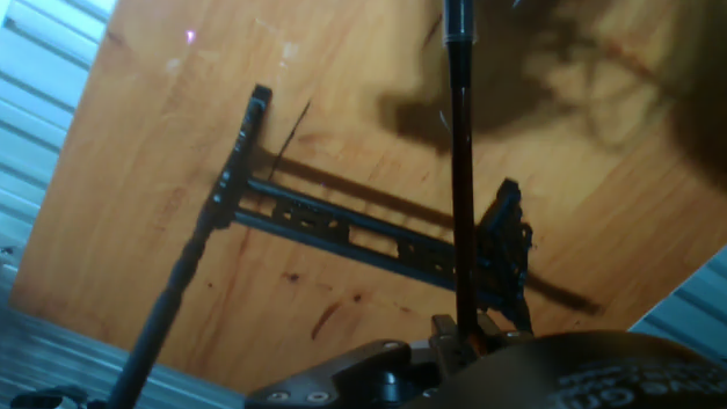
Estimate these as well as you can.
The spot at pixel (96, 226) — depth? [inches] 20.4 inches.
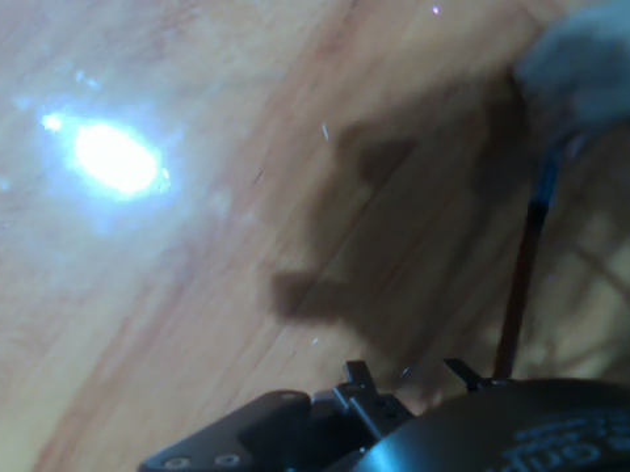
The spot at pixel (200, 135) — depth? [inches] 12.6 inches.
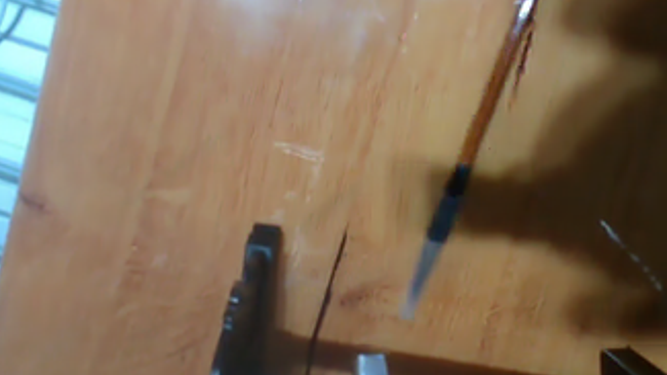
The spot at pixel (561, 302) — depth? [inches] 18.4 inches.
